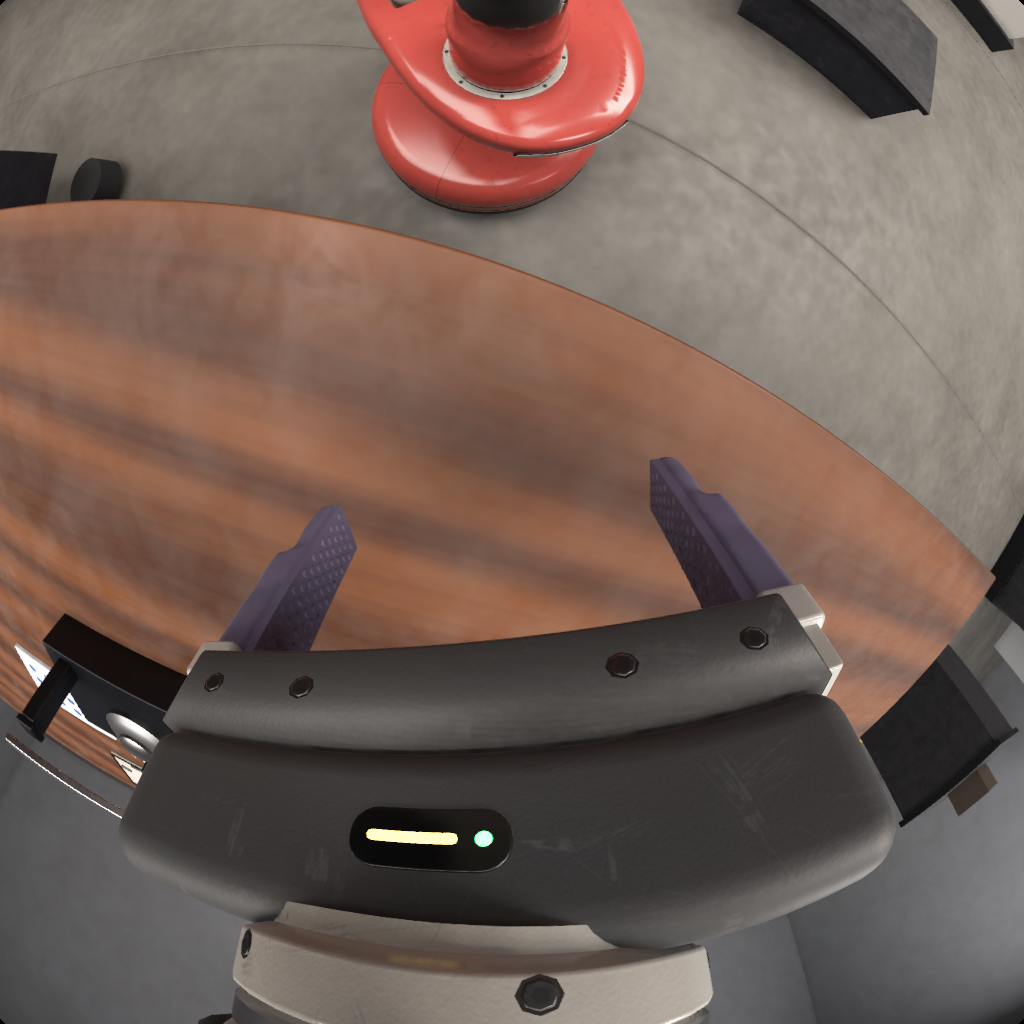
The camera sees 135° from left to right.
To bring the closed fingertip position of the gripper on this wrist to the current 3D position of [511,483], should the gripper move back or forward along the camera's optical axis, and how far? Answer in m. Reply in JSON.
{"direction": "forward", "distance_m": 0.068}

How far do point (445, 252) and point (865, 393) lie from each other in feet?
4.919

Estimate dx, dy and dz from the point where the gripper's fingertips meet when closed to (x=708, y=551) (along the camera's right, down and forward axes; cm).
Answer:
(5.4, 1.2, -5.5)

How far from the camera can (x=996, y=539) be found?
4.793 ft

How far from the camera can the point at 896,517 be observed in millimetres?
247

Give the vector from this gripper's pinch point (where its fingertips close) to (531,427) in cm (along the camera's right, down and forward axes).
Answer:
(1.6, -3.8, 5.4)

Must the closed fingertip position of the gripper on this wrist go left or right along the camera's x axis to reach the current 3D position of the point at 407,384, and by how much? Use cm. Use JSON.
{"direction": "left", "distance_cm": 4.2}

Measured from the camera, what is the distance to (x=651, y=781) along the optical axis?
0.041m

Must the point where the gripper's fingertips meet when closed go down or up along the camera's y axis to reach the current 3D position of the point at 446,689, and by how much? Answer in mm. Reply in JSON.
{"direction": "down", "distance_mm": 28}

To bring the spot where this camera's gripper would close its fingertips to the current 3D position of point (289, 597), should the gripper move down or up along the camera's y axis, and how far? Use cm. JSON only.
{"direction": "down", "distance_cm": 2.6}

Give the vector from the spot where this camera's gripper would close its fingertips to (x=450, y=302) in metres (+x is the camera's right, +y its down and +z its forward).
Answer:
(-0.021, -0.090, 0.022)

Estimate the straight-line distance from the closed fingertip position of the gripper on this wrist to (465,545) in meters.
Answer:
0.090

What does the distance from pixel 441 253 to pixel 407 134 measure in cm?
76.3

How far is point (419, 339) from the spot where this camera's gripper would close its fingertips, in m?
0.089

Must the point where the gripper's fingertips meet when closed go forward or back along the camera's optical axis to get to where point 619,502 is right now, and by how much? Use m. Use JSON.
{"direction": "forward", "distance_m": 0.076}

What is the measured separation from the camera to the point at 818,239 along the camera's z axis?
822mm

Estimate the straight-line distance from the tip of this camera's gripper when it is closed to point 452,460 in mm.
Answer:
69

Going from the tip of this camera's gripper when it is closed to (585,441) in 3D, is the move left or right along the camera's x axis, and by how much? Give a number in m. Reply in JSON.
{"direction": "right", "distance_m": 0.043}

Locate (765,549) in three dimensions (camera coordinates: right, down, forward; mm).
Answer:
(60, 9, 91)

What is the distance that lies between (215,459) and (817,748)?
0.880 ft
